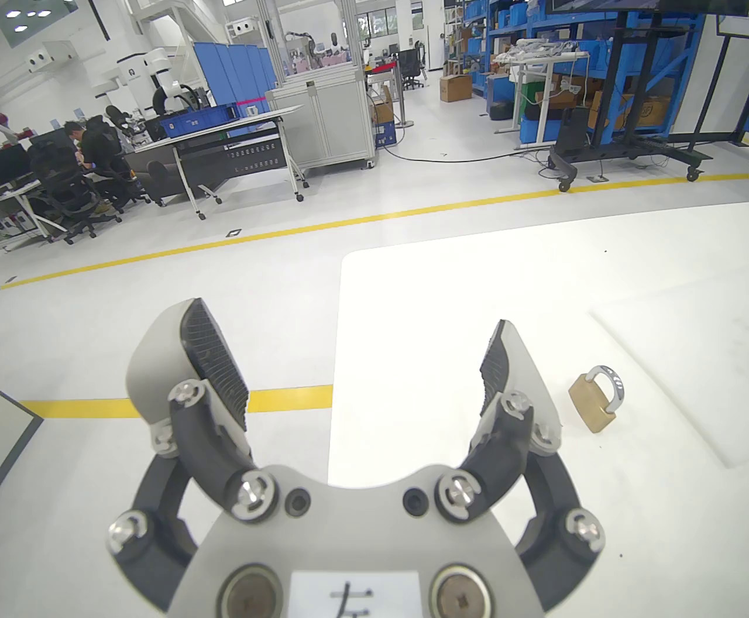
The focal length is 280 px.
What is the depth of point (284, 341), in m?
1.45
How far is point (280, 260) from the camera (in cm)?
202.8
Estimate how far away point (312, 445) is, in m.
1.05
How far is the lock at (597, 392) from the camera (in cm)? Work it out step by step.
Actual size ≈ 4.4 cm
Endpoints: (585, 373), (614, 419)
Size in pixels = √((614 − 585)² + (419 − 373)²) = 54 px
Depth = focal length × actual size ÷ size in pixels = 280 × 4.4 ÷ 54 = 22.8 cm
